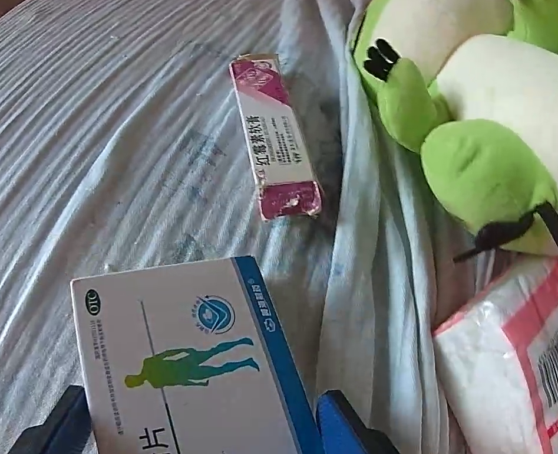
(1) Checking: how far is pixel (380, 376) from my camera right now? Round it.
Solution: Pixel (380, 376) lies at roughly 14 centimeters from the camera.
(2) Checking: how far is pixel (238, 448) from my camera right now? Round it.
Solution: Pixel (238, 448) lies at roughly 9 centimeters from the camera.
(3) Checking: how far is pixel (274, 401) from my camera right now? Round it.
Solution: Pixel (274, 401) lies at roughly 10 centimeters from the camera.
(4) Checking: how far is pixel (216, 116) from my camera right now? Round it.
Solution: Pixel (216, 116) lies at roughly 20 centimeters from the camera.
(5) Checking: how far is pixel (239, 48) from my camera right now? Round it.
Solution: Pixel (239, 48) lies at roughly 24 centimeters from the camera.
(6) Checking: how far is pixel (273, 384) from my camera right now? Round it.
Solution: Pixel (273, 384) lies at roughly 11 centimeters from the camera.
